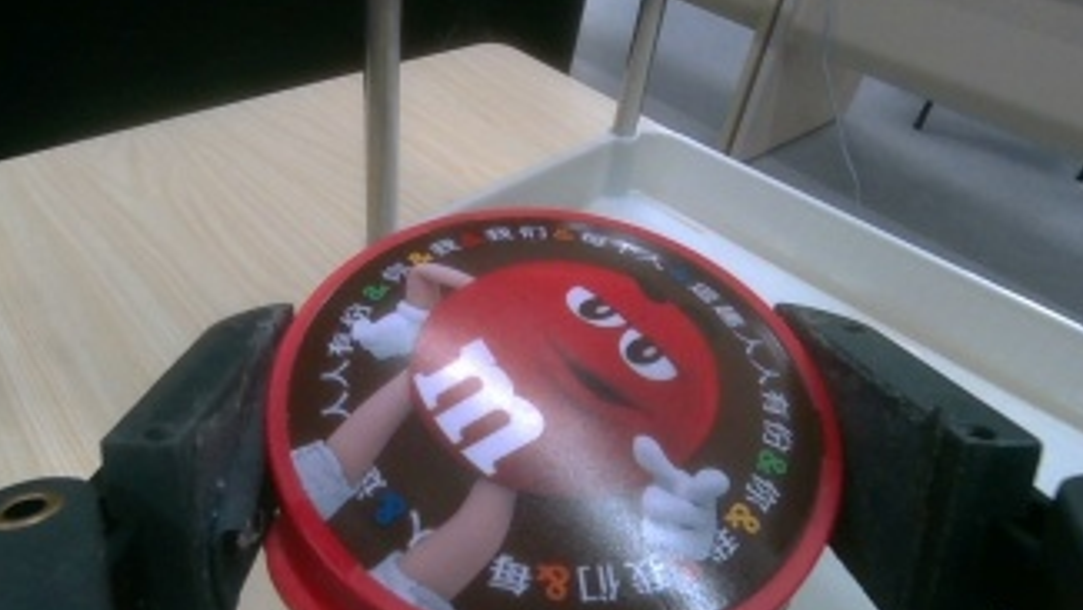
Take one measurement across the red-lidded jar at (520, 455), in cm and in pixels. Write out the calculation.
Actual span ~ 6.3 cm
Edge pixels: (271, 455), (838, 455)
Span in the image = 838 - 271 = 567 px
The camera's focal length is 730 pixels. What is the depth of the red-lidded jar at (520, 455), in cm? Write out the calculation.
Depth = focal length * actual span / span in the image = 730 * 6.3 / 567 = 8.1 cm
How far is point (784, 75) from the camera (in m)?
1.792
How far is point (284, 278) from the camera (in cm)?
38.9
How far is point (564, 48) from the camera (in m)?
1.160
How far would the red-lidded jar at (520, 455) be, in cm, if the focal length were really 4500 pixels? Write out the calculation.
Depth = focal length * actual span / span in the image = 4500 * 6.3 / 567 = 50.0 cm
